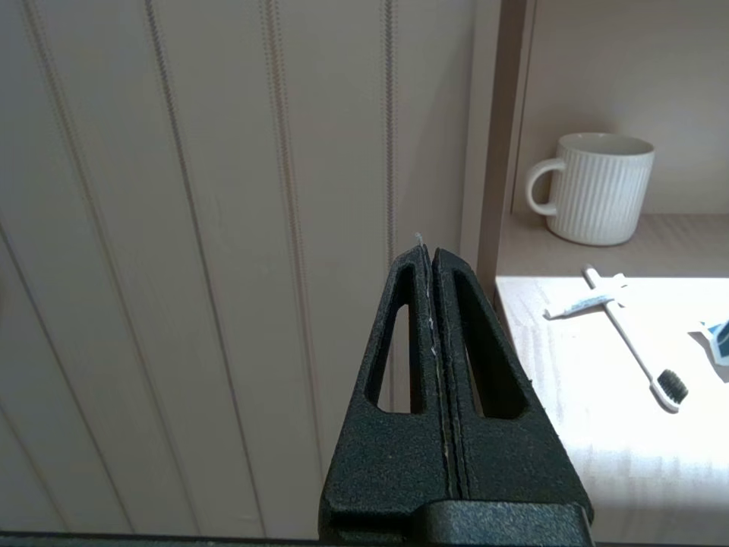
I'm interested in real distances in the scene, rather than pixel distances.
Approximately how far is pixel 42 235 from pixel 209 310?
0.684 ft

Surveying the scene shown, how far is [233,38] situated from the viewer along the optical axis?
48.5cm

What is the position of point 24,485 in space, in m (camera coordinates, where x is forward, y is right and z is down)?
(0.816, -0.553, 0.345)

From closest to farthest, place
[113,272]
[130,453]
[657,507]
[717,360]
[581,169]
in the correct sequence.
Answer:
[657,507], [717,360], [581,169], [113,272], [130,453]

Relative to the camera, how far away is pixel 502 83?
1.098 ft

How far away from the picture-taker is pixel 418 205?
506mm

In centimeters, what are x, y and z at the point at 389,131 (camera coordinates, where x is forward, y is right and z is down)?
(46.8, 2.3, -13.4)

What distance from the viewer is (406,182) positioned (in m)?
0.495

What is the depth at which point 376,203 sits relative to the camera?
0.523 metres

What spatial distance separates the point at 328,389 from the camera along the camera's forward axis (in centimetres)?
68.6

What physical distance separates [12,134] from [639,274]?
25.55 inches

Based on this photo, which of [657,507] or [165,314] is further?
[165,314]

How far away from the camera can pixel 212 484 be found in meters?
0.792

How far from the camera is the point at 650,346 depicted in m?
0.344

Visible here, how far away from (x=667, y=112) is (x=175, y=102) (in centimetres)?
51.8

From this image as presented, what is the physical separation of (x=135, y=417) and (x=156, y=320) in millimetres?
183

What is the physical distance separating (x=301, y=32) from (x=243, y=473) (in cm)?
64.0

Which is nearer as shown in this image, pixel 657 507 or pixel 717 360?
pixel 657 507

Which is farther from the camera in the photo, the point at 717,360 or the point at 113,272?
the point at 113,272

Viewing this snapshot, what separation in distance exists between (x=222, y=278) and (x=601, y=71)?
0.482 meters

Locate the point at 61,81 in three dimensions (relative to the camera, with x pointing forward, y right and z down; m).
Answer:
(0.515, -0.308, -0.195)

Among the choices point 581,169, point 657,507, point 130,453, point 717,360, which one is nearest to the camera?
point 657,507

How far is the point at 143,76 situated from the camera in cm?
51.0
